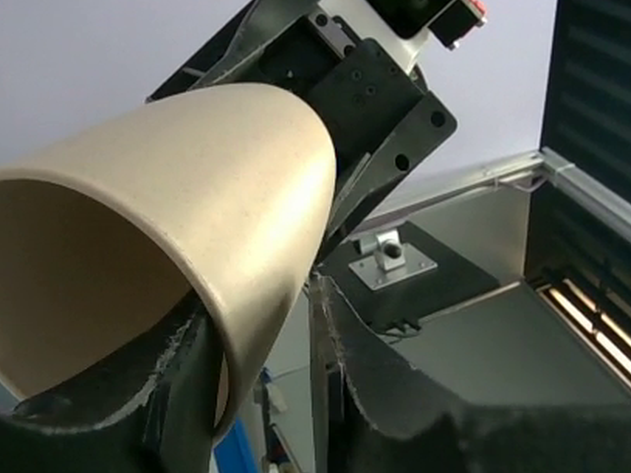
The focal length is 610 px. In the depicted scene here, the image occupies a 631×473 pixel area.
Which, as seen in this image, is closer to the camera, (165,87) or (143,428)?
(143,428)

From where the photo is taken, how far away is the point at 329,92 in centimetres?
28.4

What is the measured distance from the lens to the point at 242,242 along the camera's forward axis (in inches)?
5.28

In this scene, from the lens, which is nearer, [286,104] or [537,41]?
[286,104]

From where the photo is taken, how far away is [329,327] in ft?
0.350

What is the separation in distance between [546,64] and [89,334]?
0.930m

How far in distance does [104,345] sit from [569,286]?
3.731 meters

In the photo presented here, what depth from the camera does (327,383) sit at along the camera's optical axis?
0.275 ft

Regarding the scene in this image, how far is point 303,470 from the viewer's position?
118.59 inches

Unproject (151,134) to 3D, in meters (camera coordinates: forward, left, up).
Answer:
(0.144, 0.040, 0.025)

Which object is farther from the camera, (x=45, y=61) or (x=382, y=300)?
(x=382, y=300)

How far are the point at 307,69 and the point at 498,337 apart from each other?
3609 mm

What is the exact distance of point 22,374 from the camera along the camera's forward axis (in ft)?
0.508

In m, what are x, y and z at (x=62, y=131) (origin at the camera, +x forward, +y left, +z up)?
(0.744, 0.318, 0.133)

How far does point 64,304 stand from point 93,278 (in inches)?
0.49

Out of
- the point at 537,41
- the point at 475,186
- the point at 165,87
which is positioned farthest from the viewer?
the point at 475,186

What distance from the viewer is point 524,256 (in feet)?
12.672

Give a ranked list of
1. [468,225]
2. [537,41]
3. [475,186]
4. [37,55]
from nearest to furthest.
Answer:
[37,55], [537,41], [475,186], [468,225]

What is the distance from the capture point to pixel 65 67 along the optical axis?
2.308 feet

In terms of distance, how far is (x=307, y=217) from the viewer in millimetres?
169

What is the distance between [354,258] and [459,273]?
0.190 m

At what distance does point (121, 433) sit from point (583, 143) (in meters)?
3.304

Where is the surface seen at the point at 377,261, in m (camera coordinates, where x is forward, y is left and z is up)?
(1.015, -0.103, -0.041)
